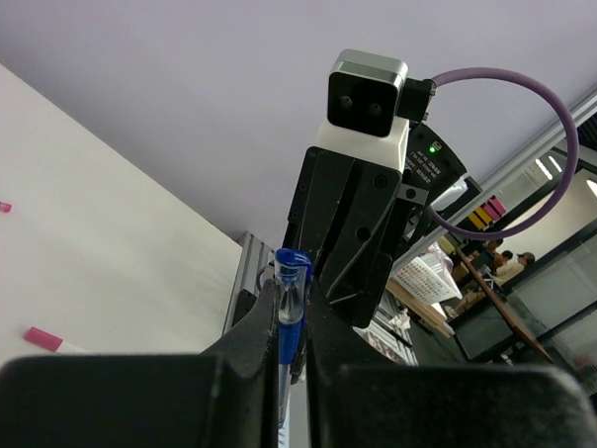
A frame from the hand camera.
### Say right or left: which way should the pink cap at pixel (41, 338) move to be centred horizontally in this photo?
Right

### Given the pink cap at pixel (41, 338), is the blue pen at pixel (294, 267) left or right of it in the image?
Right

### If the robot picked up the blue pen at pixel (294, 267) and set it down at the pink cap at pixel (41, 338), would the object move farther from the camera or closer to the camera?
Farther

